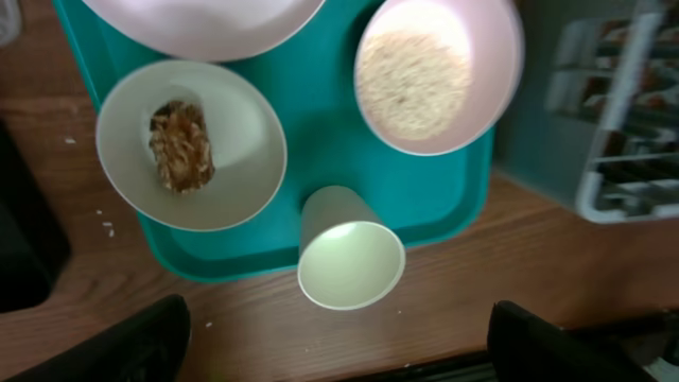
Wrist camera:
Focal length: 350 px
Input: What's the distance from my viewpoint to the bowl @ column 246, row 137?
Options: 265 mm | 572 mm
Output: 265 mm
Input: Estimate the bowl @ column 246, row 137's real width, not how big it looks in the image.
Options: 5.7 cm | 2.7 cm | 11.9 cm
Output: 11.9 cm
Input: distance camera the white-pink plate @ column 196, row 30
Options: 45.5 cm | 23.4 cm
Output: 23.4 cm
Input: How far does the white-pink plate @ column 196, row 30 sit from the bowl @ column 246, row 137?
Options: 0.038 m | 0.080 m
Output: 0.080 m
